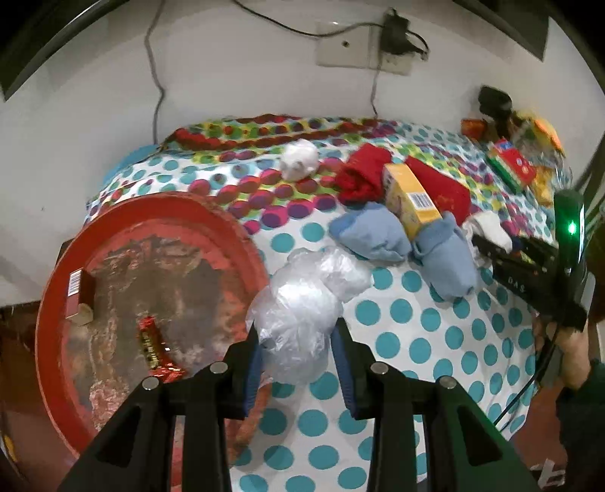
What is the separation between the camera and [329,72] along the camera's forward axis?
11.27 inches

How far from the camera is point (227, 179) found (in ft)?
0.943

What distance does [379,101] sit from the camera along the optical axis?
339mm

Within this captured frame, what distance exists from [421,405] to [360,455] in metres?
0.134

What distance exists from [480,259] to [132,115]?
0.564m

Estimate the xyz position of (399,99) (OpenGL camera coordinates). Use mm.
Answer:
(193, 309, -333)

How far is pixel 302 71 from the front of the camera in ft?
0.923

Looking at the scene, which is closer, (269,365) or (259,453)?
(269,365)

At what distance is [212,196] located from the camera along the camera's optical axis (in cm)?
27.8

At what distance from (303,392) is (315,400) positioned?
1.2 centimetres

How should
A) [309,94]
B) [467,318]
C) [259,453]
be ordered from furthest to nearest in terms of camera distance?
1. [309,94]
2. [467,318]
3. [259,453]

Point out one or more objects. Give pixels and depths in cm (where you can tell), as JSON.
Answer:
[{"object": "red-gold wrapper", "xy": [153, 346], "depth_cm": 16.6}, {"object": "spotted cloth", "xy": [416, 341], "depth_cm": 18.7}, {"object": "red basin", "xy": [151, 212], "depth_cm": 25.0}, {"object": "crumpled clear plastic bag", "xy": [303, 303]}, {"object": "small red box", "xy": [78, 293]}]

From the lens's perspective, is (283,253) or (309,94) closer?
(283,253)

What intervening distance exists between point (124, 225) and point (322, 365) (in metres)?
0.303

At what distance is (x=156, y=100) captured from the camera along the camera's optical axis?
0.855 ft

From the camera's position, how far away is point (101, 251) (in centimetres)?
23.8

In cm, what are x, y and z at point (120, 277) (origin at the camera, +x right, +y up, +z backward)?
(-21.6, -2.0, -21.9)

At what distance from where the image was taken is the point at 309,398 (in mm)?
167
